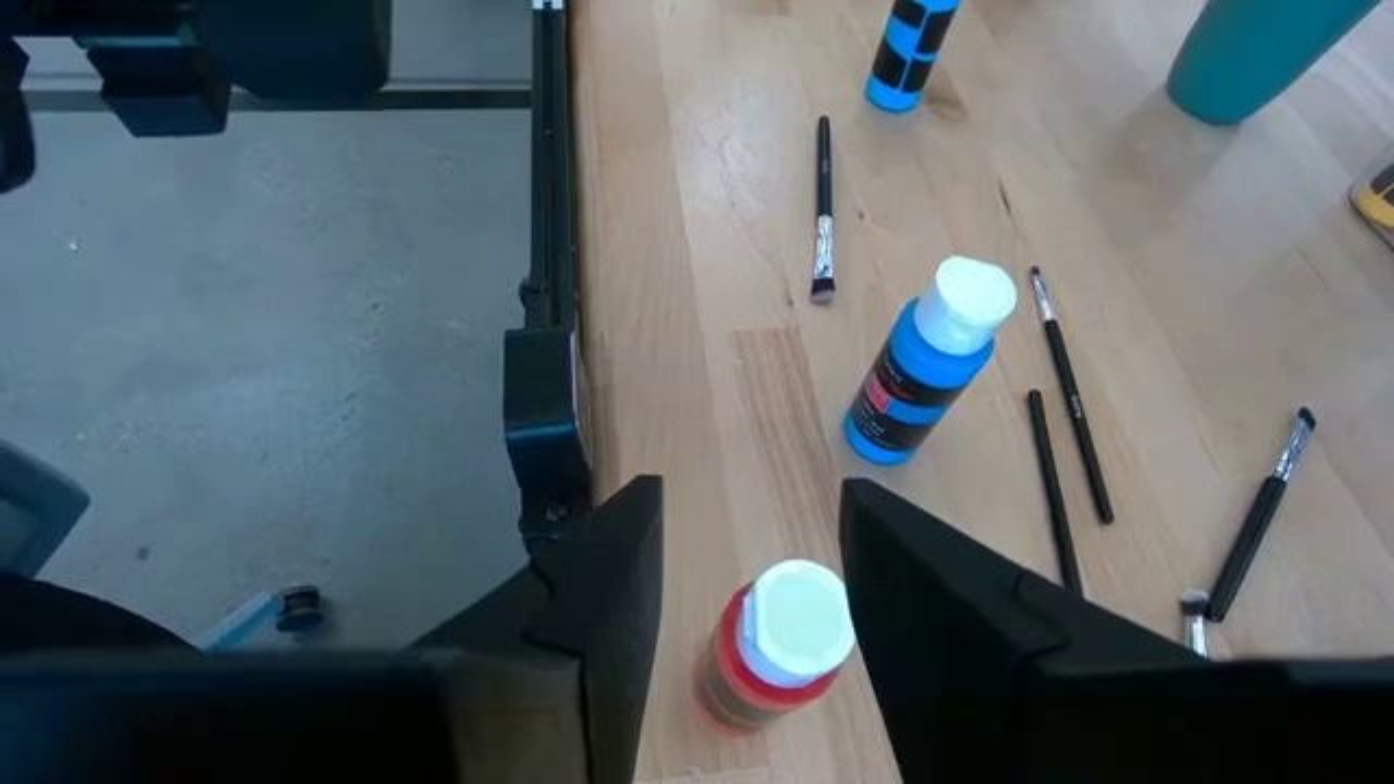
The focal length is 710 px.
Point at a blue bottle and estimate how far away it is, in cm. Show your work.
Location: (937, 351)
Opposite edges: (893, 332), (963, 388)
Apparent span = √((963 − 893)² + (388 − 332)²) = 90 px
True span ≈ 3.1 cm
Depth = focal length × true span / apparent span = 710 × 3.1 / 90 = 24.5 cm
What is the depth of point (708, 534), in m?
0.280
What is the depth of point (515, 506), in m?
1.165
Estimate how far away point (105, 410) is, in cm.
118.5
